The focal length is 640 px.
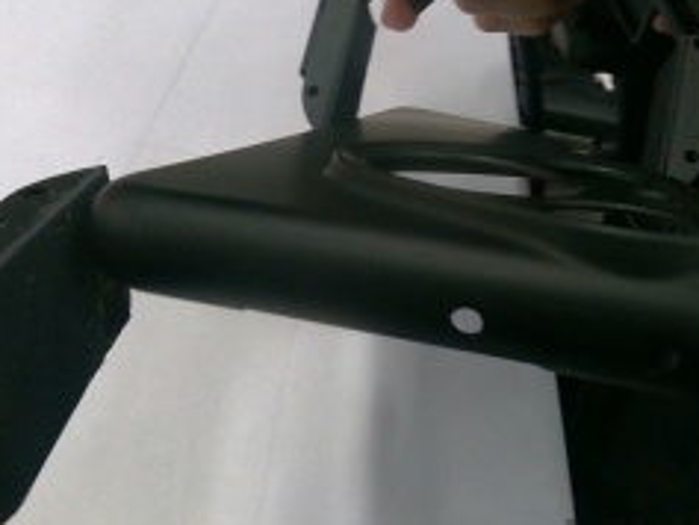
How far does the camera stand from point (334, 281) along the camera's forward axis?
71 millimetres

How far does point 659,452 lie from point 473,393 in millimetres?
77

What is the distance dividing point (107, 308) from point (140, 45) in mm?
322

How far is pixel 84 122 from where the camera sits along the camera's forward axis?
323 millimetres

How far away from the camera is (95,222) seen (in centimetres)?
8.1

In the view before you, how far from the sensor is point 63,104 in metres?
0.330

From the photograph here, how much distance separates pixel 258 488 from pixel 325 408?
0.038 m

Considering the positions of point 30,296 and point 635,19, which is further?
point 635,19

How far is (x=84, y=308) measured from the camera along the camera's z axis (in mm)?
87

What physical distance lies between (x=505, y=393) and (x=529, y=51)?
0.250 m

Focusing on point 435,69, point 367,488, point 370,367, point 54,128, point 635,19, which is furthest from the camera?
point 435,69

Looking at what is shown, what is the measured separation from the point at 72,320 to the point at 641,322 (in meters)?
0.068

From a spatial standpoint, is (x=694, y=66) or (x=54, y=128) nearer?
(x=694, y=66)

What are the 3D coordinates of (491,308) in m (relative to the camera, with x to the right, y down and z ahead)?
(0.015, 0.005, 0.066)

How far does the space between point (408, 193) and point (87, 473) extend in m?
0.180

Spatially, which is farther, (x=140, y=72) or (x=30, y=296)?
(x=140, y=72)

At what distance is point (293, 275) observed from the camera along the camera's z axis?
0.239 ft

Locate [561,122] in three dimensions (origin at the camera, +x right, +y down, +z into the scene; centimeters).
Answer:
(27.6, -18.2, 81.4)

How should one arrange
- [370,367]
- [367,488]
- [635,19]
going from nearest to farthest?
[635,19] < [367,488] < [370,367]

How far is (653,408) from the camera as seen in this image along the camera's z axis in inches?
10.31

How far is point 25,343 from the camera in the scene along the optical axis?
0.074 meters

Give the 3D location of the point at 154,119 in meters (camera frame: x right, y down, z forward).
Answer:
(-0.100, -0.074, 0.333)

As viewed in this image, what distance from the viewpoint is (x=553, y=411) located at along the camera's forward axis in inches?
9.97
